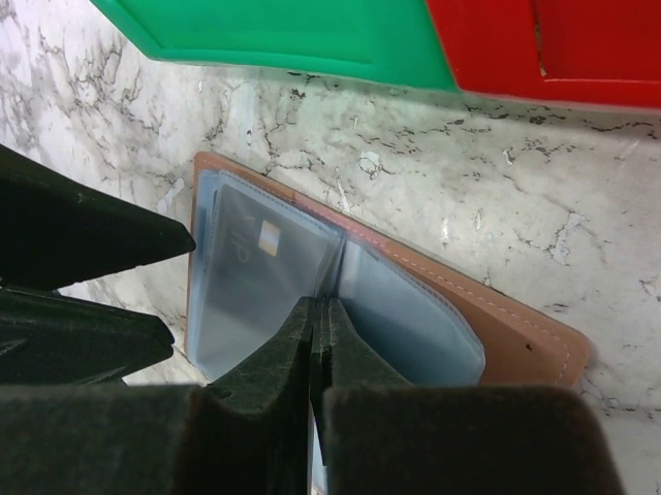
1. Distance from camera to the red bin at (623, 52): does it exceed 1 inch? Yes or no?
yes
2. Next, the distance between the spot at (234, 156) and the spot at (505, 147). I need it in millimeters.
approx 112 millimeters
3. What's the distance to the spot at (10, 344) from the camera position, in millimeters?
Its depth is about 118 millimeters.
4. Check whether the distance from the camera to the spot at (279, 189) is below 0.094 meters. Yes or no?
no
